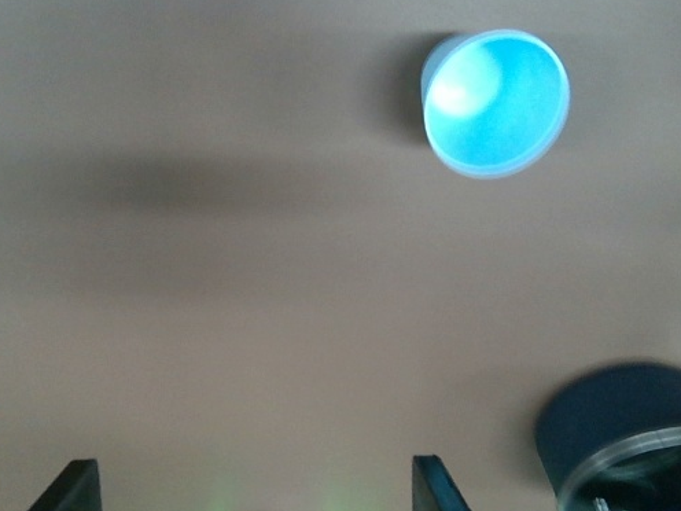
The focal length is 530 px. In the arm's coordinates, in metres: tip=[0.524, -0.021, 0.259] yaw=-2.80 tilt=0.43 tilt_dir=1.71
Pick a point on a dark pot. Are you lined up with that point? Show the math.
Dark pot: at (639, 466)
Spot straight below the gripper: (306, 165)
Error right in the picture ≈ 0.271 m
Error up in the picture ≈ -0.219 m
Picture right, in the arm's axes = (cos(yaw), sin(yaw)) = (cos(-2.80), sin(-2.80)) = (-0.942, -0.335)
Picture up, in the arm's axes = (-sin(yaw), cos(yaw)) = (0.335, -0.942)
Move = error right × picture right + error up × picture up = 0.271 × (-0.942, -0.335) + (-0.219) × (0.335, -0.942) = (-0.329, 0.116) m
New position = tip + move = (0.524, -0.021) + (-0.329, 0.116) = (0.195, 0.095) m
Distance to move = √((-0.329)² + 0.116²) = 0.349 m
Lined up (within 0.02 m)? 0.349 ≥ 0.02, so no
